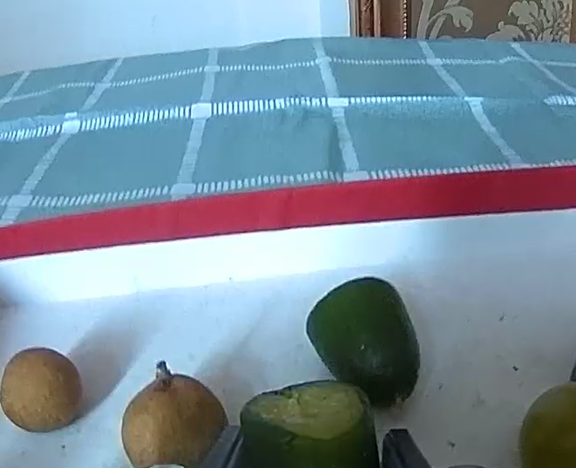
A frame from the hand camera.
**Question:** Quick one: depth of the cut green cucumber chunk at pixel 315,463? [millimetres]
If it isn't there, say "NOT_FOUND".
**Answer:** ~133 millimetres.

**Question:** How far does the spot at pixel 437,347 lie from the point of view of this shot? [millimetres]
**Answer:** ~212 millimetres.

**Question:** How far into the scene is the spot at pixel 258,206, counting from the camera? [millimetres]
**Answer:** ~246 millimetres.

